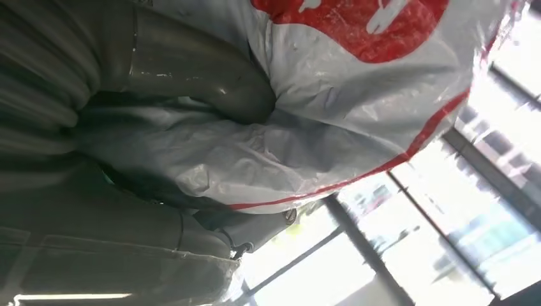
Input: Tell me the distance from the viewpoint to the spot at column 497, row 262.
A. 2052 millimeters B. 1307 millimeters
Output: A. 2052 millimeters
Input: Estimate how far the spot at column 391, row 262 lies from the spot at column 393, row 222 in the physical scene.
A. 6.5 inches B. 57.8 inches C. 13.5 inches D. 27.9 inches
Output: C. 13.5 inches
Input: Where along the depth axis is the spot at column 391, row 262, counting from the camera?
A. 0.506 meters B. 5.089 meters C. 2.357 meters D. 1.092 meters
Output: C. 2.357 meters
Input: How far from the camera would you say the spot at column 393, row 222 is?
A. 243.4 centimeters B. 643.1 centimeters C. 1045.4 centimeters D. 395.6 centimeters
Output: A. 243.4 centimeters
